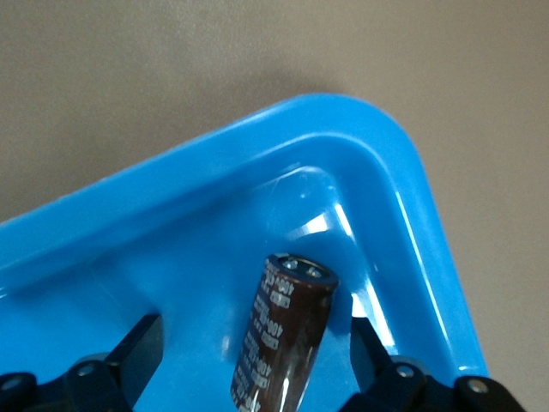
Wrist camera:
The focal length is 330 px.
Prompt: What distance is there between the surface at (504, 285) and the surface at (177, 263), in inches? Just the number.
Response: 5.9

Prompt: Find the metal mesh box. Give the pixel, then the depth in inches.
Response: metal mesh box not found

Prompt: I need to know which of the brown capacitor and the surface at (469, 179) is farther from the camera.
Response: surface at (469, 179)

